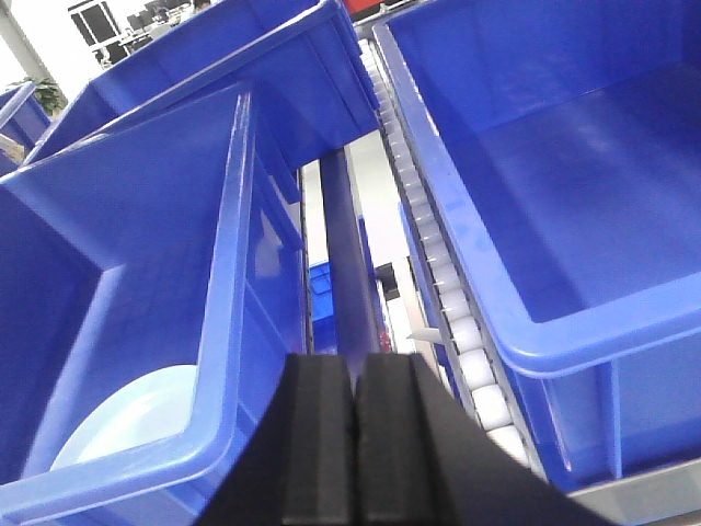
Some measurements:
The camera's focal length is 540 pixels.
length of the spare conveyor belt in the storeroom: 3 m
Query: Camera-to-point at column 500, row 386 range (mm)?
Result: 408 millimetres
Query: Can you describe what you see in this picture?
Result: I see several blue plastic bins, one with a round, pale item inside, beside a strip of white rollers, with dark gripper fingers at the bottom of the view.
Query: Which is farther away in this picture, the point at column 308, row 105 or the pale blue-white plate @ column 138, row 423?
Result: The point at column 308, row 105
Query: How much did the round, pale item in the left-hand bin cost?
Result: I can't tell from the photo.
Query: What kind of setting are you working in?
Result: I'm at a workstation with plastic bins and a strip of rollers, seemingly indoors.
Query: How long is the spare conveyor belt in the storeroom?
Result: 3 m
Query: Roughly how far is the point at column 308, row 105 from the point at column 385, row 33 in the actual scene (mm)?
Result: 141 millimetres
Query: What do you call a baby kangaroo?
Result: A joey
